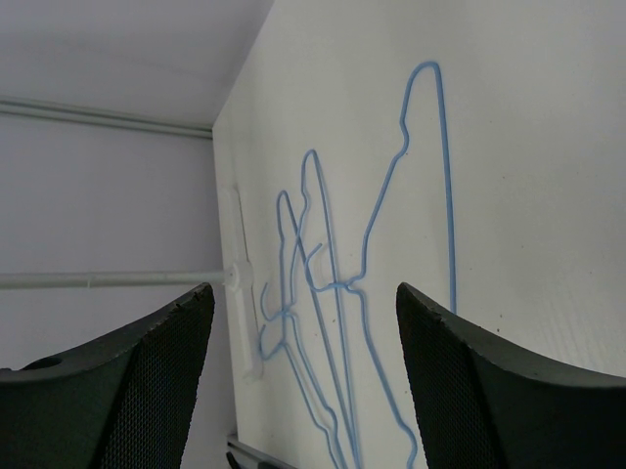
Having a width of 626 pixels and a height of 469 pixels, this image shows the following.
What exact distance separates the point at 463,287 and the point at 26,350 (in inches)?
30.68

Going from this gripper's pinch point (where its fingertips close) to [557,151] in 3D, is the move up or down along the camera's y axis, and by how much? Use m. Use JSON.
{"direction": "up", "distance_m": 0.073}

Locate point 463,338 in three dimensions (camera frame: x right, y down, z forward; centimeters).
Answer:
(3.6, 2.4, 9.2)

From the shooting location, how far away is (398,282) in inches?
14.03

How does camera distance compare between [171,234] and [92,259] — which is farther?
[171,234]

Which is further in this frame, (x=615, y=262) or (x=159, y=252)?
(x=159, y=252)

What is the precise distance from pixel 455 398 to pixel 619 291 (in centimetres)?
17.4

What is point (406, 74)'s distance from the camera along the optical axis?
0.347 m

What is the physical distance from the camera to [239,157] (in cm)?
76.2

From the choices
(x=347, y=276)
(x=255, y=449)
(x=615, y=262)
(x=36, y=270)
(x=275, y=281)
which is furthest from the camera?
(x=36, y=270)

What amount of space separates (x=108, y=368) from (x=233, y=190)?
0.718 meters

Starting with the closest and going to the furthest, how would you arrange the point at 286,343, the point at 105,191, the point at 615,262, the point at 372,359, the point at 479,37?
the point at 615,262 < the point at 479,37 < the point at 372,359 < the point at 286,343 < the point at 105,191

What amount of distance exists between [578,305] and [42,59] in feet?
2.949

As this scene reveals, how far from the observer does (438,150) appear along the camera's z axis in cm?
31.5

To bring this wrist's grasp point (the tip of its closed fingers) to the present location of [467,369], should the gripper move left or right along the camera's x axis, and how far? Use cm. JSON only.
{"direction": "right", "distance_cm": 3.7}

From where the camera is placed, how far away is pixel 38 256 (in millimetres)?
750

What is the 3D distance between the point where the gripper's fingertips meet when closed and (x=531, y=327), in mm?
178

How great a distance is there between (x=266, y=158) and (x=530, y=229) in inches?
18.23

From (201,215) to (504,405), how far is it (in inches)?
36.06

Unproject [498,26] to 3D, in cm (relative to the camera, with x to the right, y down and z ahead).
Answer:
(13.0, -14.8, 26.6)

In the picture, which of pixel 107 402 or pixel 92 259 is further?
pixel 92 259

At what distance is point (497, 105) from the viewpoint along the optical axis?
0.878 feet

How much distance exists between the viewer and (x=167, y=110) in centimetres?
90.3

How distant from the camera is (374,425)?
15.16 inches

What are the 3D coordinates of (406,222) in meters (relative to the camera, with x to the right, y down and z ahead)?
(0.085, -0.014, 0.348)

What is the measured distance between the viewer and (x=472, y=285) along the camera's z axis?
285 mm

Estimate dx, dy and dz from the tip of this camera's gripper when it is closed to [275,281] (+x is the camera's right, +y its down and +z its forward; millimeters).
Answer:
(-55, 49, 453)
